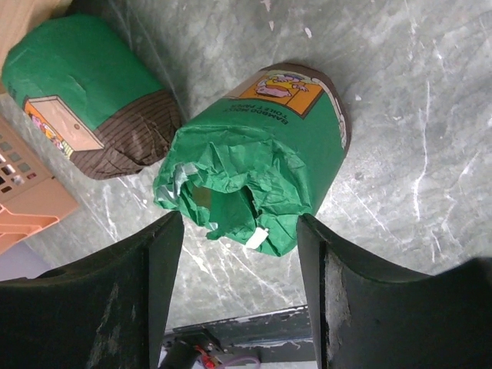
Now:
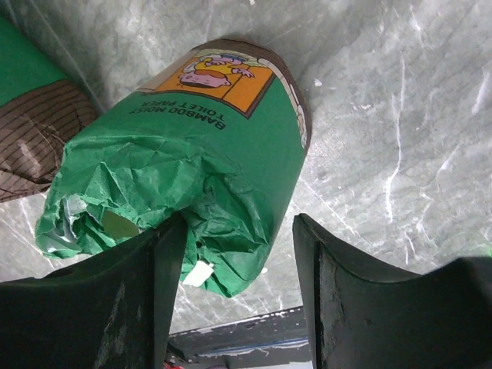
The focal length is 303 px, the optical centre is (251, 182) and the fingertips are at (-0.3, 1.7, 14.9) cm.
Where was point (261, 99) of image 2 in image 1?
[313, 107]
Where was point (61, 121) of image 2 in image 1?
[160, 119]
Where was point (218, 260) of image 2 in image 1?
[272, 224]
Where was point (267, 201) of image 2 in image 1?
[312, 176]
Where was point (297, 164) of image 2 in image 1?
[337, 158]
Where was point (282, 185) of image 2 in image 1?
[324, 170]
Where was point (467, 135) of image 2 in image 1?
[485, 144]
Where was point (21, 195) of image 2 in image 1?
[123, 174]
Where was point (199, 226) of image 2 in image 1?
[260, 197]
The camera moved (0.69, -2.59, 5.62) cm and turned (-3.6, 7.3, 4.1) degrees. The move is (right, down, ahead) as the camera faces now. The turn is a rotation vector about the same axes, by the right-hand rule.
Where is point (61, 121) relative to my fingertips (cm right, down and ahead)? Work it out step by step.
Same point in image 1: (160, 119)
Lens distortion: small
Corrected for the turn = (160, 119) rotated by (3.6, -7.3, -4.1) degrees = (109, 104)
Disparity in x = 109 - 61 = 48 px
Pixels from centre = 109 - 251 = -142 px
Depth = (focal length · move right - pixels from centre · move ahead) / disparity = (303 · 0.69 - (-142) · 5.62) / 48 = (209.07 - (-798.04)) / 48 = 1007.11 / 48 = 21.0 cm
Right of the camera ≈ -13.3 cm
Down from the camera ≈ -4.3 cm
From the fingertips = (right, down, depth) - fingertips = (-13.3, -4.3, 21.0) - (-0.3, 1.7, 14.9) = (-13.0, -6.0, 6.1) cm
If I closed now, would that point be between the fingertips? no
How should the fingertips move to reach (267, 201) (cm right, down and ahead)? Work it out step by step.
Same point in image 1: (312, 176)
Lens distortion: small
Corrected for the turn = (312, 176) rotated by (3.6, -7.3, -4.1) degrees = (272, 154)
Disparity in y = 154 - 201 = -47 px
Pixels from centre = 154 - 182 = -28 px
Depth = (focal length · move down - pixels from centre · move ahead) / disparity = (303 · (-2.59) - (-28) · 5.62) / (-47) = (-784.77 - (-157.36)) / (-47) = -627.41 / (-47) = 13.3 cm
Right of the camera = (x - centre x) · depth / focal length = (267 - 251) · 13.3 / 303 = 0.7 cm
Down from the camera = (y - centre y) · depth / focal length = (201 - 182) · 13.3 / 303 = 0.8 cm
From the fingertips = (right, down, depth) - fingertips = (0.7, 0.8, 13.3) - (-0.3, 1.7, 14.9) = (1.0, -0.9, -1.6) cm
If I closed now, would that point be between the fingertips? maybe
